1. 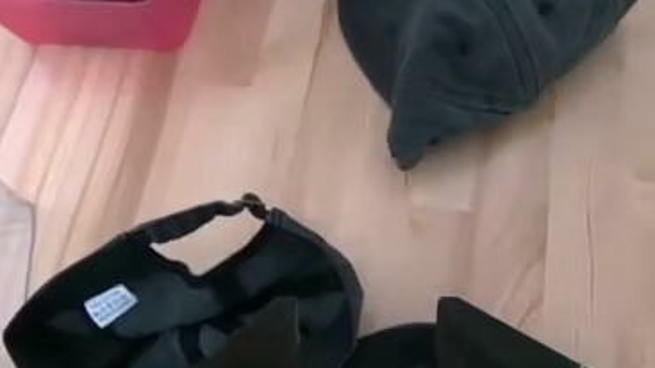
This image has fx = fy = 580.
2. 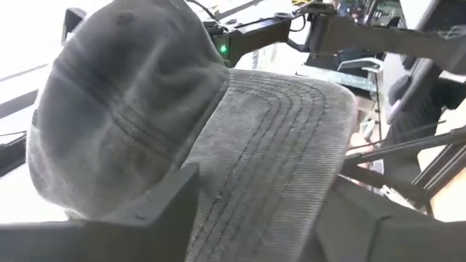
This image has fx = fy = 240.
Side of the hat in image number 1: right.
